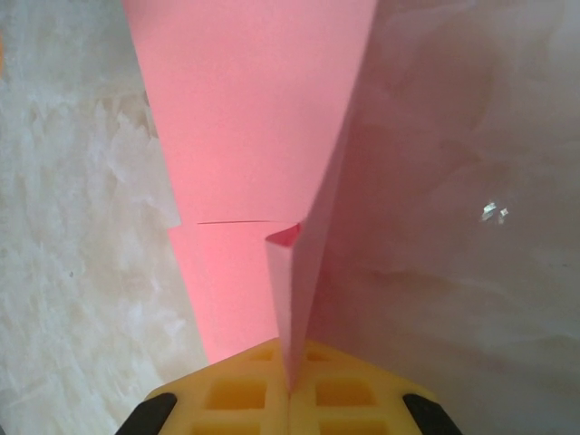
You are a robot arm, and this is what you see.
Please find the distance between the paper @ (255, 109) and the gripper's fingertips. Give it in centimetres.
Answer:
7.8 cm
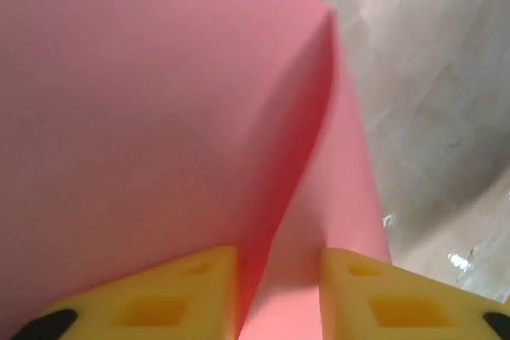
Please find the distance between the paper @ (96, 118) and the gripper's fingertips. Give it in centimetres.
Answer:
5.2 cm
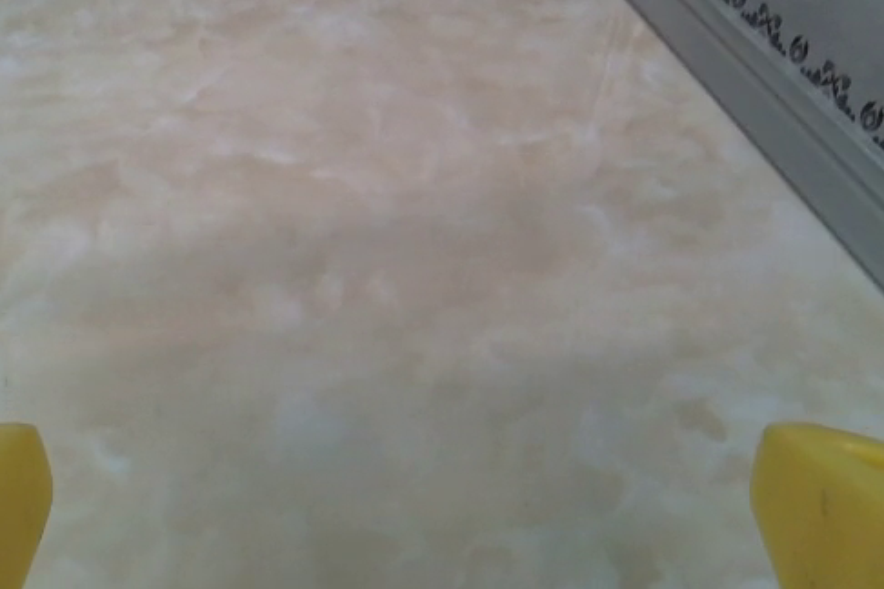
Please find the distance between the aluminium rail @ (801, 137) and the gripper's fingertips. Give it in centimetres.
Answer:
26.2 cm
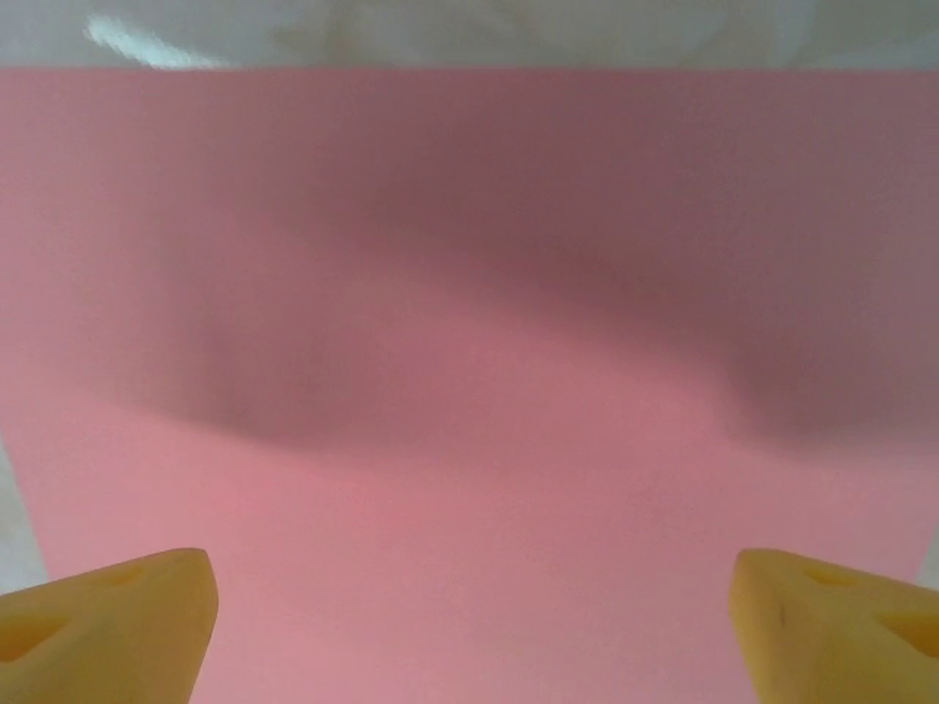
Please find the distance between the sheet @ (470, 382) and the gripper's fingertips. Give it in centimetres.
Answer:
3.3 cm
